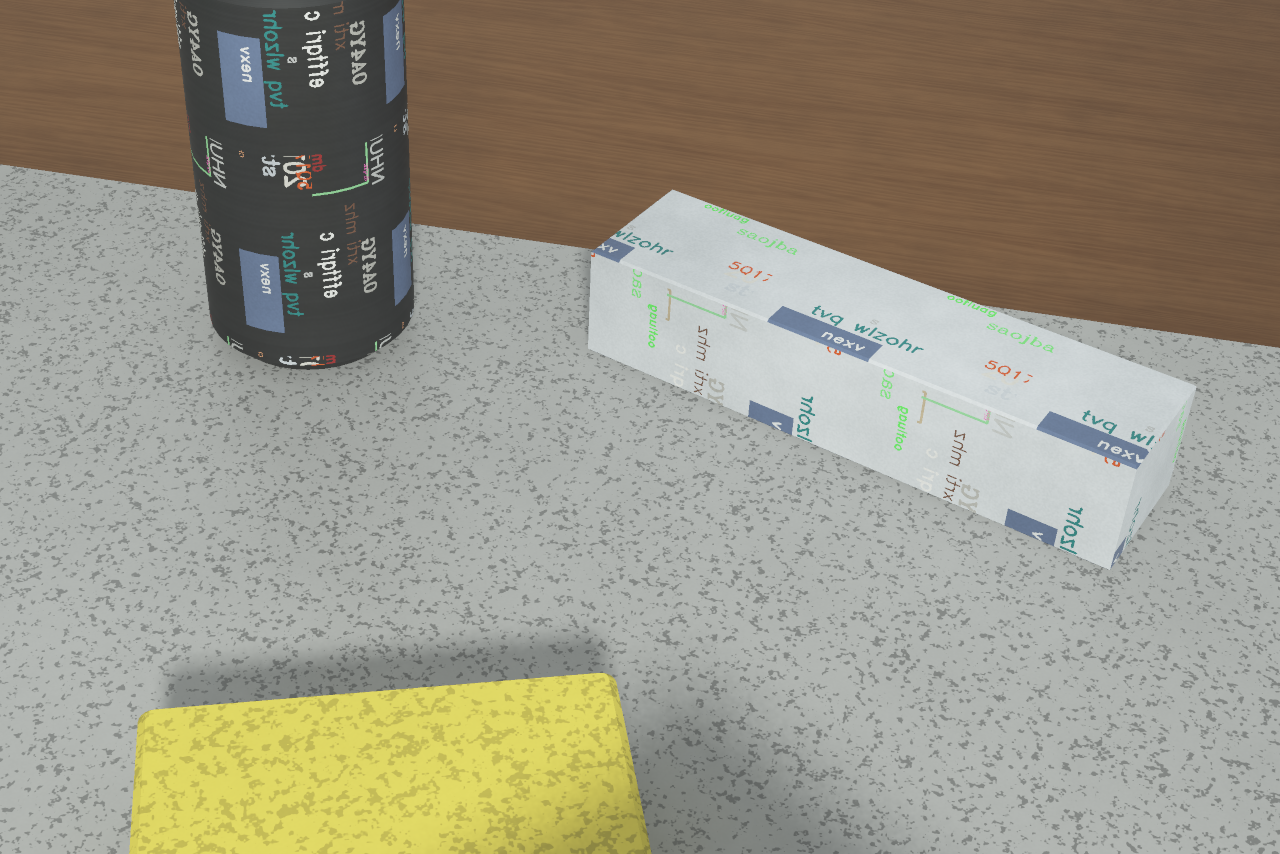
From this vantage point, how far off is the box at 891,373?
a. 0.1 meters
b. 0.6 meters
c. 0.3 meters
b. 0.6 meters
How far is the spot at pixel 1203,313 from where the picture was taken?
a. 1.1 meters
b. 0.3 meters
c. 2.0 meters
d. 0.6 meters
c. 2.0 meters
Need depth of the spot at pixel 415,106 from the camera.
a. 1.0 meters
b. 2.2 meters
b. 2.2 meters
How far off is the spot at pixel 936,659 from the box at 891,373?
0.1 meters
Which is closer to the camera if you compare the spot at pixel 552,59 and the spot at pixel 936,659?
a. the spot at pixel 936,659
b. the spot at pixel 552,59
a. the spot at pixel 936,659
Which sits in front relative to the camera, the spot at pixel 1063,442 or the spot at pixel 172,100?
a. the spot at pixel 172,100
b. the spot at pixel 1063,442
b. the spot at pixel 1063,442
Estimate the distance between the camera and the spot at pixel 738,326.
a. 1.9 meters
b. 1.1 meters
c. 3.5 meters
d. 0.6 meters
d. 0.6 meters
